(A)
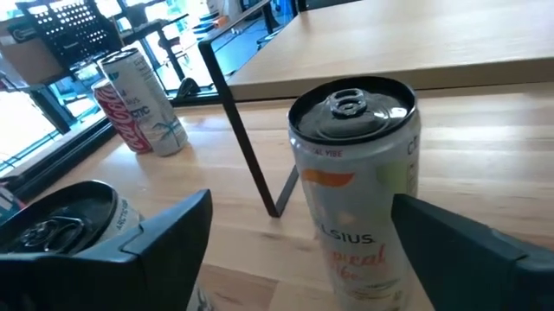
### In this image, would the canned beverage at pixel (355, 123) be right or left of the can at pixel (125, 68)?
right

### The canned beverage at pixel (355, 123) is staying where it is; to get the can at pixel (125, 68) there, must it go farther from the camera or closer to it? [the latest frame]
closer

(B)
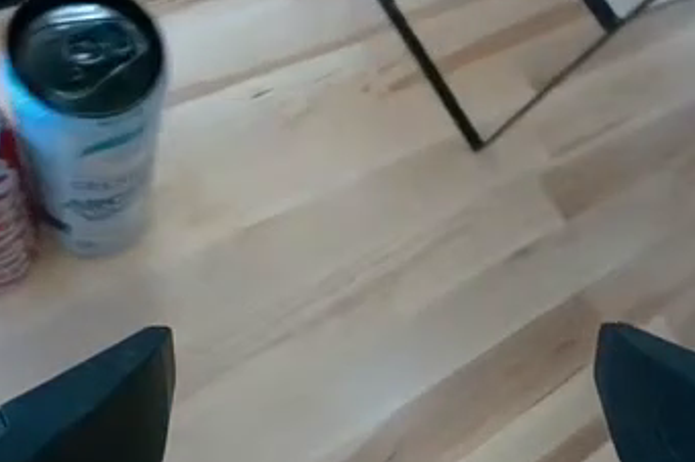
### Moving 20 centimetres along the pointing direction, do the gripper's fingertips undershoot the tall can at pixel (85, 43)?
nope

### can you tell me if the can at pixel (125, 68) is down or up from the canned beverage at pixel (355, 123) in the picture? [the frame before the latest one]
up

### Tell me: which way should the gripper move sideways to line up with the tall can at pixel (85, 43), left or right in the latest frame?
left

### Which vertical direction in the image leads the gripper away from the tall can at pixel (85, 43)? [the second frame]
down

